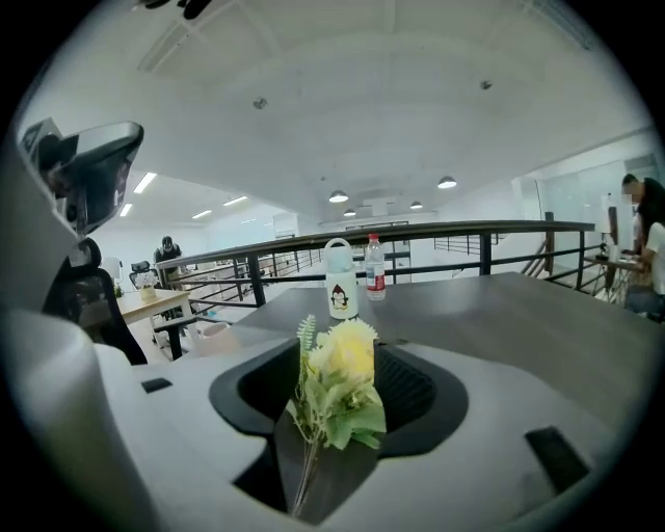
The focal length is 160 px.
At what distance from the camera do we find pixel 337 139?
3.168m

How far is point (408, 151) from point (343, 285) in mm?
4919

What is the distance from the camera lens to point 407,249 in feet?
25.847

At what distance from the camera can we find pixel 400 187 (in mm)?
5781

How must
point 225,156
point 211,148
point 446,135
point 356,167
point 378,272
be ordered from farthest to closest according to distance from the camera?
point 356,167 → point 446,135 → point 225,156 → point 211,148 → point 378,272

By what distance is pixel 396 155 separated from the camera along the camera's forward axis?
3810 millimetres

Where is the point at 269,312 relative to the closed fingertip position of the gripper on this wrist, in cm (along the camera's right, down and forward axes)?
(-23.1, 13.1, 43.2)

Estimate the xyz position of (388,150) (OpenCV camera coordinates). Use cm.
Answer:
(146.2, -305.6, 359.8)

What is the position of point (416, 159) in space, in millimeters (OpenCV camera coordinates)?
(2467, -3107, 3904)

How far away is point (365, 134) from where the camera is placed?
302.3cm

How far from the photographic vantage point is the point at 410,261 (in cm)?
785.5

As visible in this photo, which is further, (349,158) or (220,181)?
(349,158)

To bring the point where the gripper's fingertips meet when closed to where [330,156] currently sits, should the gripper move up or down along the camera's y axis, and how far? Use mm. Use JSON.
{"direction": "up", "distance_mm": 2941}

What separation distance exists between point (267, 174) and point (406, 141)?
3593 millimetres

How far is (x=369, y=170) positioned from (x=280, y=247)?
4985 millimetres

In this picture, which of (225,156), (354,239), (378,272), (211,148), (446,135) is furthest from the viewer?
(446,135)

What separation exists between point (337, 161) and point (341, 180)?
1.076m

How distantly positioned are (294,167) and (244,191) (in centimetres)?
181.6

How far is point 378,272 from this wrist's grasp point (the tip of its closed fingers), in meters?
0.441

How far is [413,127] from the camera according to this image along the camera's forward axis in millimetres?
2669

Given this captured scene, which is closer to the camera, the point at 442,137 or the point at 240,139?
the point at 240,139

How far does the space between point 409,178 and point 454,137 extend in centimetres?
238.2

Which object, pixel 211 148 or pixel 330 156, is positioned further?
pixel 330 156

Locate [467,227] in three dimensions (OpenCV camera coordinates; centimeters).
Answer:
(69.4, -18.5, 66.4)

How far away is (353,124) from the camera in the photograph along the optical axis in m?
2.683

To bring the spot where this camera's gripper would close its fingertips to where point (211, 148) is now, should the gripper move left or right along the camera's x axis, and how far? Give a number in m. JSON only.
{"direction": "left", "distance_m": 2.062}

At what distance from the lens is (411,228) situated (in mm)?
732
